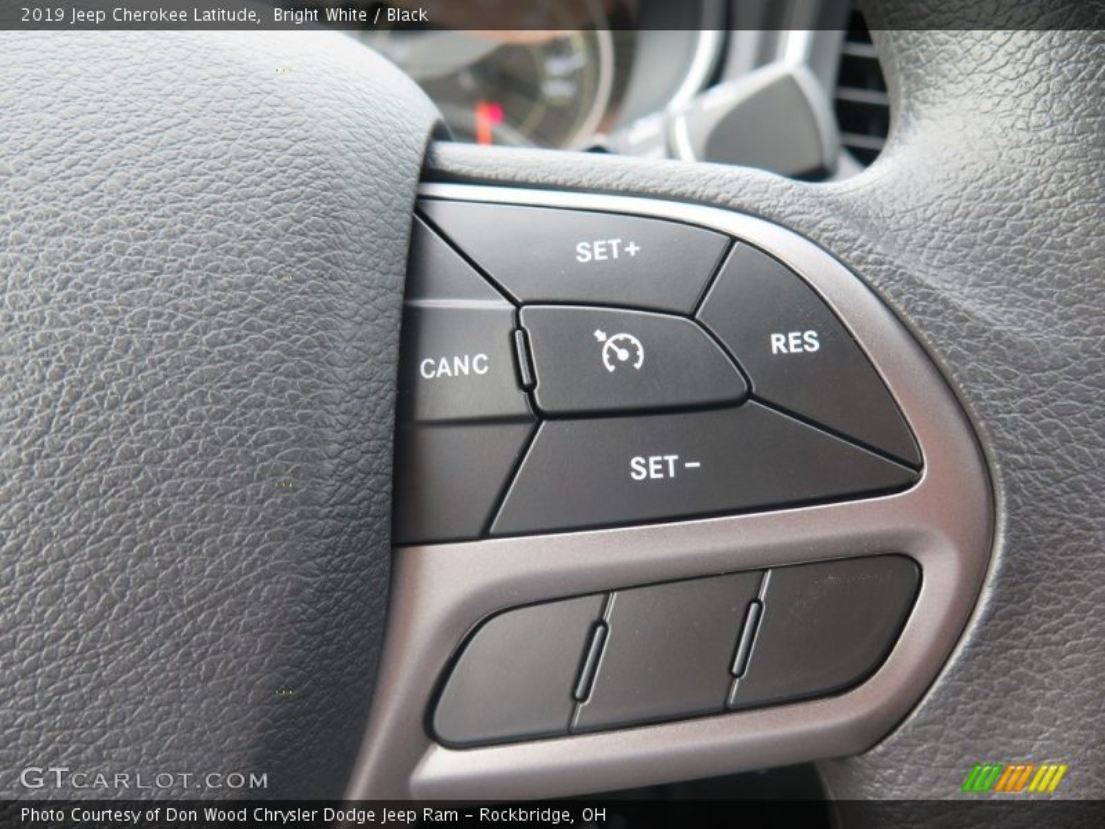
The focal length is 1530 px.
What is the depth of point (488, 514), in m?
0.181
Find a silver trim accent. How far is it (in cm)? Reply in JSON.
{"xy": [678, 554], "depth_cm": 18.2}
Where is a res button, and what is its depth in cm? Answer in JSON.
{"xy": [801, 353], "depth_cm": 18.7}
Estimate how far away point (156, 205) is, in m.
0.171
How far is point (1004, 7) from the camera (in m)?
0.195
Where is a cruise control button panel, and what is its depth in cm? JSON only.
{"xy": [623, 377], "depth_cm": 18.4}
